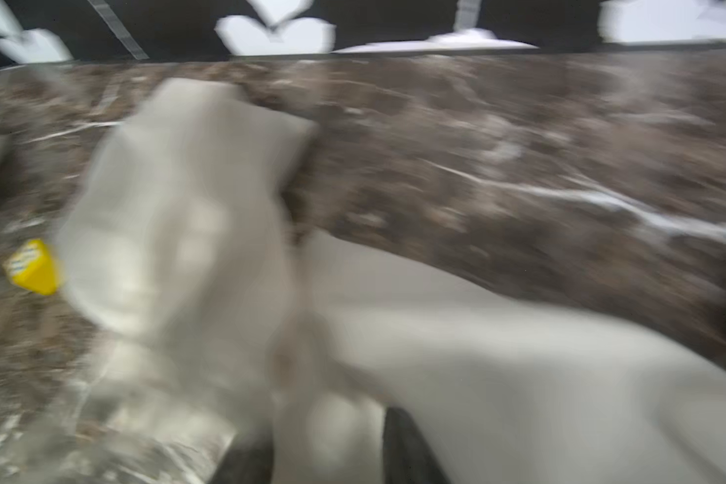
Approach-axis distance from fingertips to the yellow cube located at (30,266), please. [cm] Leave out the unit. 17
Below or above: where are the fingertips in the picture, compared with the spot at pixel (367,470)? above
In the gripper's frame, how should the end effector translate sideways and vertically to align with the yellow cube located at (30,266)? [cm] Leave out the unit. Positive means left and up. (+24, -6)
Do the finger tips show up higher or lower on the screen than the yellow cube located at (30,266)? lower
